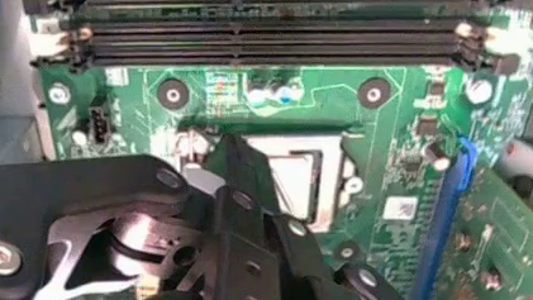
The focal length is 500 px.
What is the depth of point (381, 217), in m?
0.217
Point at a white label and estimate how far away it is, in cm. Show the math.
Location: (400, 206)
Opposite edges: (384, 208), (415, 208)
Span in pixels = 415 − 384 = 31 px
Actual span ≈ 1.4 cm
Distance from the camera = focal length × actual span ÷ span in pixels = 500 × 1.4 ÷ 31 = 22.6 cm
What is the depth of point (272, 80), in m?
0.186
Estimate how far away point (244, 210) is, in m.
0.126
